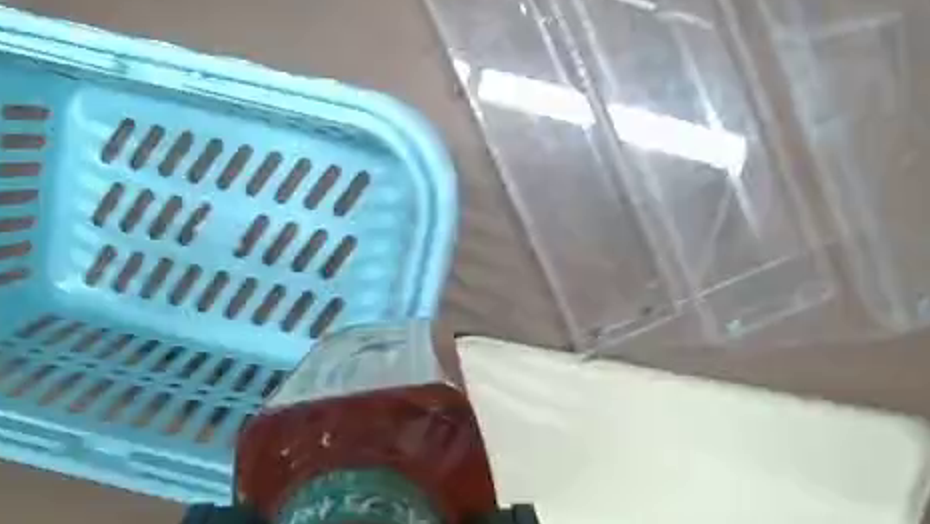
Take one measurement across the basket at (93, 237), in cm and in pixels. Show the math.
Physical size ~ 23.2 cm
Opposite edges: (70, 473), (167, 44)
Size in pixels = sqrt((167 - 70)**2 + (473 - 44)**2) = 440 px
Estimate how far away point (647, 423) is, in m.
0.575
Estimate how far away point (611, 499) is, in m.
0.589
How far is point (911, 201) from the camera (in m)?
0.532
